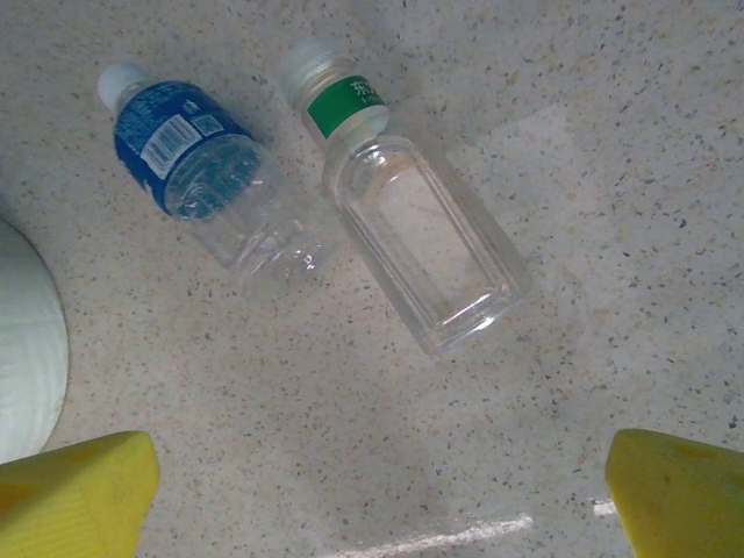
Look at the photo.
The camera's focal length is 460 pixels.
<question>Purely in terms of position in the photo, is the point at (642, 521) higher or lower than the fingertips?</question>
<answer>lower</answer>
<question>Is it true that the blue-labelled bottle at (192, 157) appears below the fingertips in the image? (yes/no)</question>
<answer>no</answer>
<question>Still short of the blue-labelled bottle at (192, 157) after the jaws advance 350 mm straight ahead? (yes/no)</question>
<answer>no</answer>
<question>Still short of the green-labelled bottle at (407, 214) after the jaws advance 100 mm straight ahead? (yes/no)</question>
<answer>yes</answer>
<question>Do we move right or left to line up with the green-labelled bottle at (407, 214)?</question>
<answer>right</answer>
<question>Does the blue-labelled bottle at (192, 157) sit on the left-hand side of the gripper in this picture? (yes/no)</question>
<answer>yes</answer>
